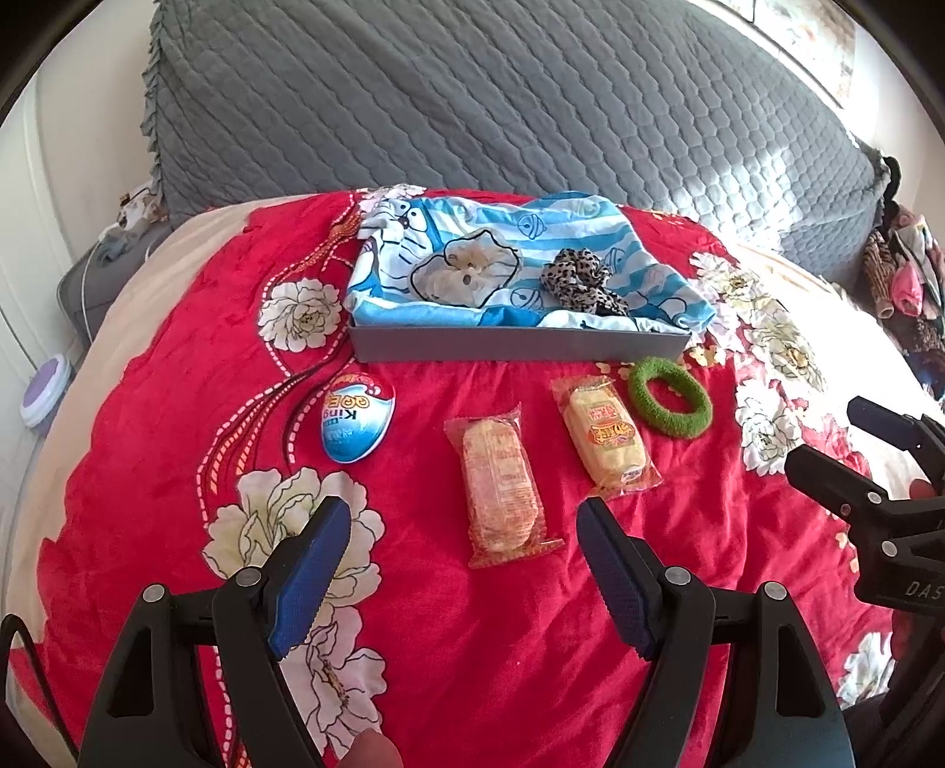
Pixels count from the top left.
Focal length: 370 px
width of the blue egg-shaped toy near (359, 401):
1.8 inches
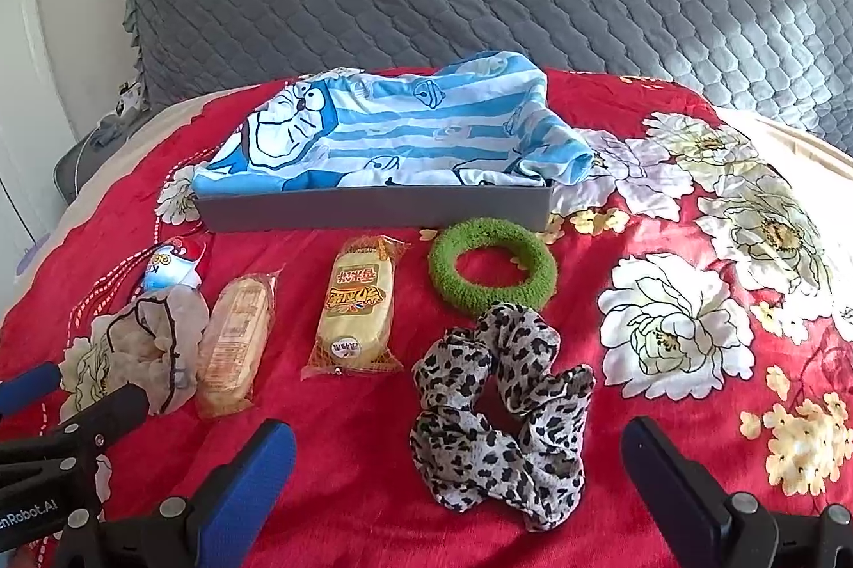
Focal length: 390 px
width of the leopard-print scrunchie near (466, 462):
2.9 inches
